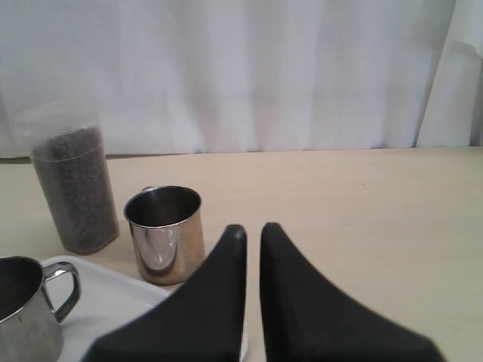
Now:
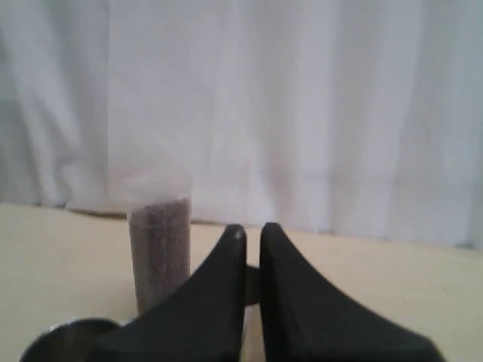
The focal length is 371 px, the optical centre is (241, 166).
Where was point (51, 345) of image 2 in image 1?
out of view
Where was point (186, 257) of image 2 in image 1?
[106, 187]
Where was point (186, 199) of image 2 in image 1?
[93, 128]
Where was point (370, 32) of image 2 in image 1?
out of view
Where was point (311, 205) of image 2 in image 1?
[236, 125]
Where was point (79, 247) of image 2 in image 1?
out of view
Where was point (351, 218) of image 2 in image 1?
[276, 133]
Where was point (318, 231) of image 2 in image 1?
[246, 151]
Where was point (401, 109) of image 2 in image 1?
[316, 15]
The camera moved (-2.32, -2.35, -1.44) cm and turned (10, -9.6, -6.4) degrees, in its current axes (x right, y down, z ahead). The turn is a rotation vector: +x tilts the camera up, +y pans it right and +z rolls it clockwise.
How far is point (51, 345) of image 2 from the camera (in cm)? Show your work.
Match in image 1: out of view, so can't triangulate
Depth ~ 33.3 cm
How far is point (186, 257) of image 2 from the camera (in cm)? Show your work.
Match in image 1: (106, 187)
Lens distortion: small
Without the rotation = (106, 187) rotated by (-10, 9.6, 6.4) degrees = (166, 239)
Disparity in x = 166 - 186 = -20 px
Pixels from centre = 166 - 241 = -75 px
Depth = (focal length * move right - pixels from centre * move ahead) / disparity = (371 * (-2.32) - (-75) * (-1.44)) / (-20) = (-860.72 - 108) / (-20) = -968.72 / (-20) = 48.4 cm
